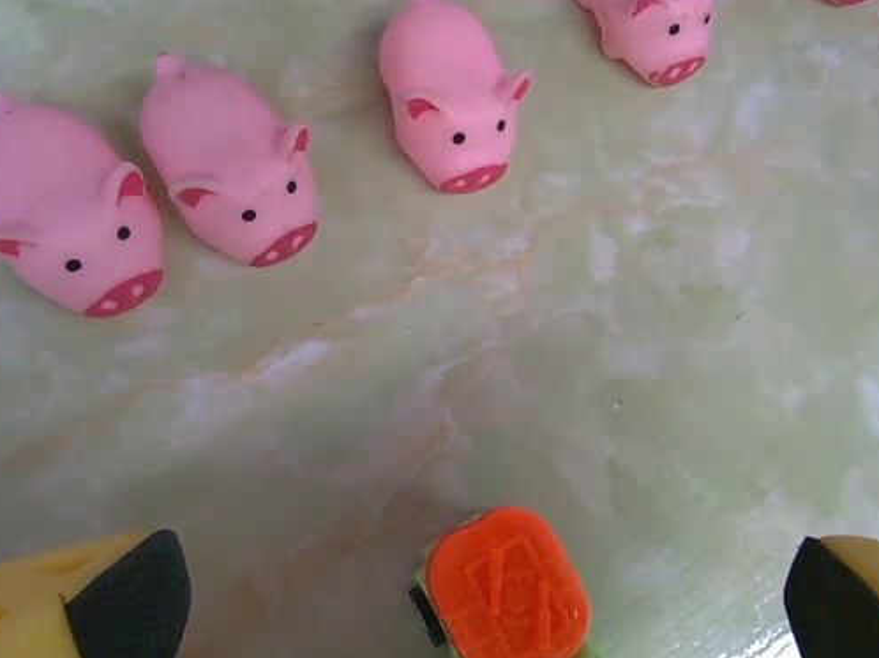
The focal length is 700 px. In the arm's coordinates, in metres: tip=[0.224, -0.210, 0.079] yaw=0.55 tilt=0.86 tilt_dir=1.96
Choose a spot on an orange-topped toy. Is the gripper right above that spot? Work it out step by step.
Orange-topped toy: at (500, 591)
Going straight down, the gripper lands at: (456, 530)
Error right in the picture ≈ 0.007 m
Error up in the picture ≈ -0.010 m
Picture right, in the arm's axes = (cos(yaw), sin(yaw)) = (cos(0.55), sin(0.55)) = (0.853, 0.523)
Picture up, in the arm's axes = (-sin(yaw), cos(yaw)) = (-0.523, 0.853)
Move = error right × picture right + error up × picture up = 0.007 × (0.853, 0.523) + (-0.010) × (-0.523, 0.853) = (0.011, -0.005) m
Target = tip + move = (0.224, -0.210) + (0.011, -0.005) = (0.235, -0.215) m
Length of the move = √(0.011² + (-0.005)²) = 0.012 m
Lined up (within 0.02 m)? 0.012 < 0.02, so yes
